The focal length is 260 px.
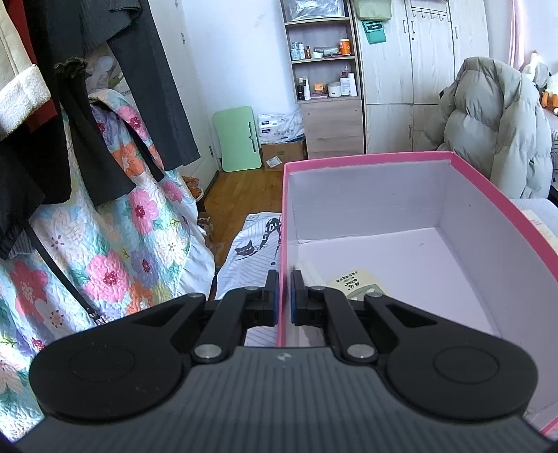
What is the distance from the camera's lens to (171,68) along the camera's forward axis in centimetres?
157.9

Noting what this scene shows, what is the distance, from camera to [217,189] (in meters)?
2.158

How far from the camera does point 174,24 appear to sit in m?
1.529

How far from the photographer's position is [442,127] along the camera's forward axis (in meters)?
1.035

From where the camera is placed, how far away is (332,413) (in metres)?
0.040

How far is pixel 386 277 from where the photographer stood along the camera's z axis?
0.858 ft

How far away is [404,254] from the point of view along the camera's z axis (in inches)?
11.13

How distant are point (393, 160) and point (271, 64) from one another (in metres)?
1.985

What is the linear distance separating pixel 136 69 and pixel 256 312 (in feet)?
2.882

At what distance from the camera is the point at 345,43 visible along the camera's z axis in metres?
1.552

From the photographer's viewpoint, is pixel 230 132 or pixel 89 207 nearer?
pixel 89 207

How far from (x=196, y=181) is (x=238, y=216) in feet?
1.213

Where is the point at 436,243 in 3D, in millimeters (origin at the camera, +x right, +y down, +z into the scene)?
(194, 37, 285)

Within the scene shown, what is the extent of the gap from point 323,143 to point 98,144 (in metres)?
1.601

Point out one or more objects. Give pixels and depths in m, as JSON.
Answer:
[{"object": "pink box", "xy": [488, 195], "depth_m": 0.193}]

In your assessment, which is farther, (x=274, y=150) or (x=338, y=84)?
(x=274, y=150)

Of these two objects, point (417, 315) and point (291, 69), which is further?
point (291, 69)

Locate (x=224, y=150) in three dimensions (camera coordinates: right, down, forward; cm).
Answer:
(-54.2, -60.0, 235.3)
